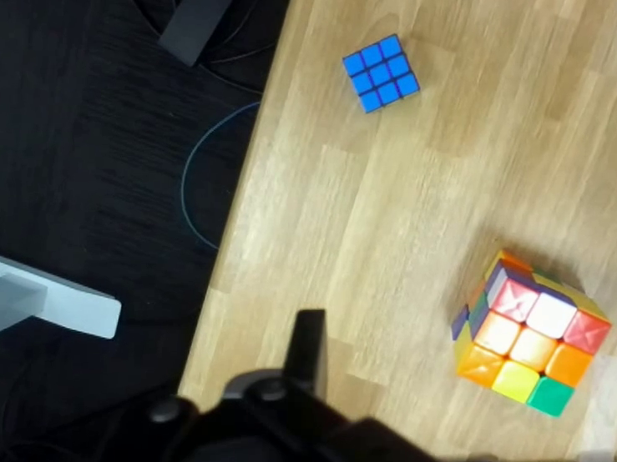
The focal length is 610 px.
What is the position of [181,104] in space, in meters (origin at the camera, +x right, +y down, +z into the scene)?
(-0.224, -0.226, 1.147)

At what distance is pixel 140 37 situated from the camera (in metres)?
1.133

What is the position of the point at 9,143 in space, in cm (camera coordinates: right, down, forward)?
(-54.6, -16.1, 121.8)

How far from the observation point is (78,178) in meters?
1.211

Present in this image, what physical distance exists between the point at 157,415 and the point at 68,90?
117.7 cm

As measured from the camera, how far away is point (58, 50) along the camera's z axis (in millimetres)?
1162

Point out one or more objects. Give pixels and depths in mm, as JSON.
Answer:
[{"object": "small blue-topped cube", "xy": [381, 74], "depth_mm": 295}]

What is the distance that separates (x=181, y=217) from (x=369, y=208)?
2.943ft

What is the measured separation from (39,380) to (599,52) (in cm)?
129.0

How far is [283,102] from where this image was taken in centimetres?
33.9

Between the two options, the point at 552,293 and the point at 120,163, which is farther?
the point at 120,163

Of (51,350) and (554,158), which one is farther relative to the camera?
(51,350)

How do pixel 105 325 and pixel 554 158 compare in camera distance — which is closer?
pixel 554 158

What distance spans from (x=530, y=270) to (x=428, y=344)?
0.244 feet

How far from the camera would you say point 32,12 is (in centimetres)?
115.3

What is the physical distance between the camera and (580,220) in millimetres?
316

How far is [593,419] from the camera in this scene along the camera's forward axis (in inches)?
13.15

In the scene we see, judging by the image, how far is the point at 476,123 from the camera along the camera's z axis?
0.318 m
